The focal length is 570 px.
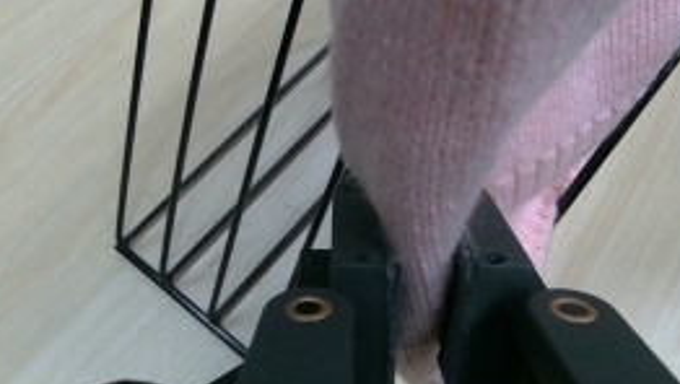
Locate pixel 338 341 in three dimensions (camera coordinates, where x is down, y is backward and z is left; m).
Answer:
(0.018, -0.067, 0.000)

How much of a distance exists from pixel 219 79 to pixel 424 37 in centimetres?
29.0

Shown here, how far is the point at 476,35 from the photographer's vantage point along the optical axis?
65 mm

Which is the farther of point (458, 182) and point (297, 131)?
point (297, 131)

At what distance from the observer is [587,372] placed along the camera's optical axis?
0.196 feet

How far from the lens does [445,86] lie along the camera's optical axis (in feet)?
0.231

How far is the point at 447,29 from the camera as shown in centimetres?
6.6

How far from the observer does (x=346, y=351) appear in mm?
66

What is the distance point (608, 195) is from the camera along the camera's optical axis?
307mm

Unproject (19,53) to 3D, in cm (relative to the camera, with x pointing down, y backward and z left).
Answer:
(-8.6, -35.0, 19.7)

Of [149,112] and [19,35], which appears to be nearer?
[149,112]

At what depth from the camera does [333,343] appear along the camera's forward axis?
0.067 meters

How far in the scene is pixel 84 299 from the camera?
279 millimetres

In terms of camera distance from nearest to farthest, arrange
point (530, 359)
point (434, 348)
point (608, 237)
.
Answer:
point (530, 359) < point (434, 348) < point (608, 237)

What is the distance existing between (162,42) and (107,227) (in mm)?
127

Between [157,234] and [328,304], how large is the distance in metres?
0.240

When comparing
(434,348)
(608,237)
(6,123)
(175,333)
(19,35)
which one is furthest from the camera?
(19,35)

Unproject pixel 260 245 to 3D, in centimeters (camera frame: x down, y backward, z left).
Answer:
(2.7, -29.3, 4.1)

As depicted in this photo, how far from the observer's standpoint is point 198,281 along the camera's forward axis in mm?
284

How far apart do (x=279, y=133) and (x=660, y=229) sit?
21.6 centimetres

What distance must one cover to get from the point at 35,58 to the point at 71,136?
0.067m

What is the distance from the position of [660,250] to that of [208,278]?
0.236m

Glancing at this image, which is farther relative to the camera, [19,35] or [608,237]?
[19,35]
